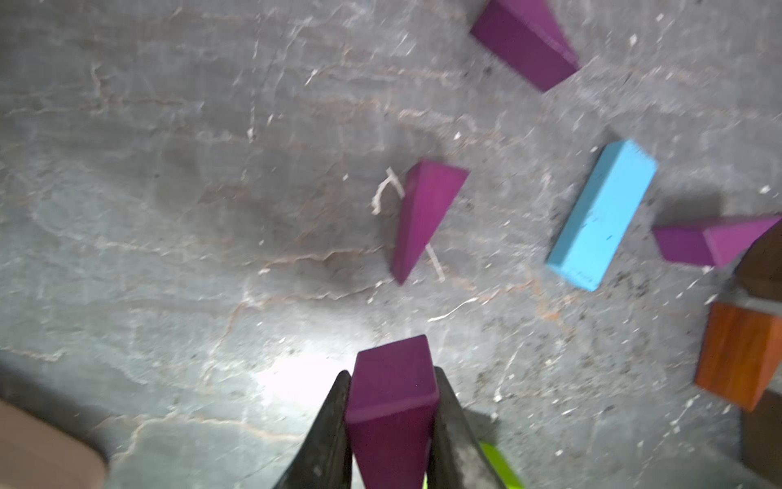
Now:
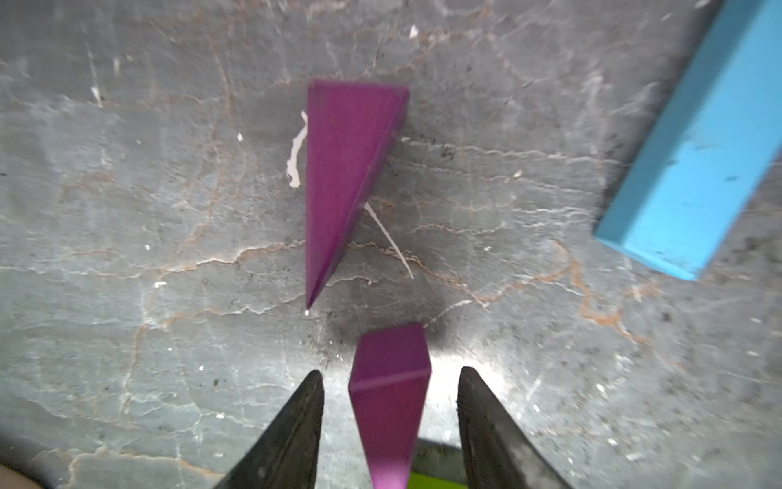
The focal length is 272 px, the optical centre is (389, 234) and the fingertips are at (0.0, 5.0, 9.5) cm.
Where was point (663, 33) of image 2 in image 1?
[577, 160]
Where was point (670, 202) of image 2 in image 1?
[582, 247]
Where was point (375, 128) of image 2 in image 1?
[450, 192]
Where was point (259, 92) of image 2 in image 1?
[363, 152]
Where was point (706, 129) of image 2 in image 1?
[598, 210]
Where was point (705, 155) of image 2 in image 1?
[597, 224]
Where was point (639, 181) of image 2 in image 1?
[568, 234]
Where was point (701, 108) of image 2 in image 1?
[595, 201]
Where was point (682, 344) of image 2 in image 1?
[591, 335]
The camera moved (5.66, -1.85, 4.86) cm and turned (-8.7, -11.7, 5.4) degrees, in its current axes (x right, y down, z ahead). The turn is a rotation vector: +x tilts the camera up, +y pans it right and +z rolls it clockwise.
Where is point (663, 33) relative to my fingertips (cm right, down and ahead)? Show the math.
Match in image 1: (577, 160)
Lens distortion: small, but non-square pixels can throw off triangulation
Depth ≈ 9.1 cm
Right of the camera ≈ 9.2 cm
Down from the camera ≈ -6.3 cm
Offset = (right, down, depth) − fingertips = (9.2, -6.3, 9.1) − (0.0, 5.0, 9.5) = (9.2, -11.3, -0.4) cm
If I closed now, would that point be between the fingertips? no
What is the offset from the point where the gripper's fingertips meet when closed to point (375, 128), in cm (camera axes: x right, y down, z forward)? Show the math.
Match in image 1: (450, 192)
Lens distortion: small
With the camera's turn undone = (450, 192) rotated by (8.7, 11.7, -5.4) degrees = (509, 135)
Shift in x = 509 − 375 = 134 px
Pixels from centre = 509 − 389 = 120 px
Depth = (focal length × move right − pixels from centre × move ahead) / shift = (272 × 5.66 − 120 × 4.86) / 134 = (1539.52 − 583.2) / 134 = 956.32 / 134 = 7.1 cm
Right of the camera ≈ -0.4 cm
Down from the camera ≈ -2.6 cm
Offset = (right, down, depth) − fingertips = (-0.4, -2.6, 7.1) − (0.0, 5.0, 9.5) = (-0.4, -7.6, -2.4) cm
If I closed now, would that point be between the fingertips? no
